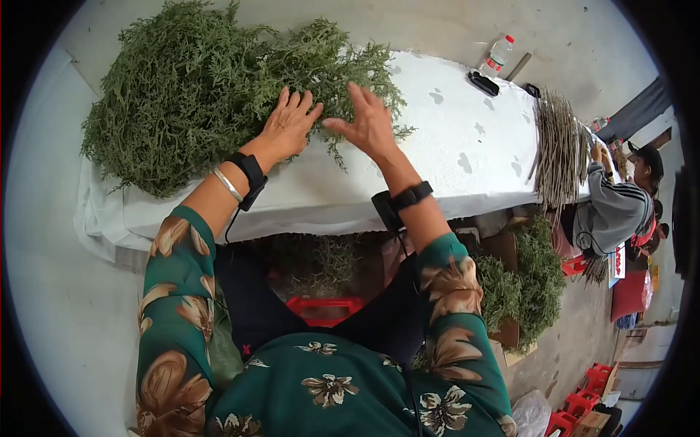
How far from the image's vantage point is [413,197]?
0.32 meters

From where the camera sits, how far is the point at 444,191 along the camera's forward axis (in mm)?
452

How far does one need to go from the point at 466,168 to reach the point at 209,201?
1.717ft

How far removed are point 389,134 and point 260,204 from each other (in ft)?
0.90

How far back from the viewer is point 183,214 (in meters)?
0.23

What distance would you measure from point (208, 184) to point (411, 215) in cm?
29.6

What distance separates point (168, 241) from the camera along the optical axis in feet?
0.65

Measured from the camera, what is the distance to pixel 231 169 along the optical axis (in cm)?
27.5

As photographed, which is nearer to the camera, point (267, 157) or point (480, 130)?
point (267, 157)

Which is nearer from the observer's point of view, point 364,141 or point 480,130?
point 364,141

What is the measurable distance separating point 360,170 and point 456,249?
24.8 centimetres

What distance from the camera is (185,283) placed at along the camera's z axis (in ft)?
0.64

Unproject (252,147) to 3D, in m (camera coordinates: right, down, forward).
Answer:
(-0.144, -0.114, 0.300)

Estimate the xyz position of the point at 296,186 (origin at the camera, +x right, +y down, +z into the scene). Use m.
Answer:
(-0.104, -0.073, 0.434)

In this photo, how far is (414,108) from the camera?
1.636 feet

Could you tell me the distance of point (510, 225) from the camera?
73.0 centimetres

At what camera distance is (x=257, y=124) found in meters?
0.36

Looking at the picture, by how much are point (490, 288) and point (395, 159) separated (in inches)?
23.12

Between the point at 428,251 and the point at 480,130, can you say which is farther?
the point at 480,130

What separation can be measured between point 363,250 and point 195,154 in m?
0.82

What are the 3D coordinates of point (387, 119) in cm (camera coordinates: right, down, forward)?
(6.8, -18.0, 35.6)
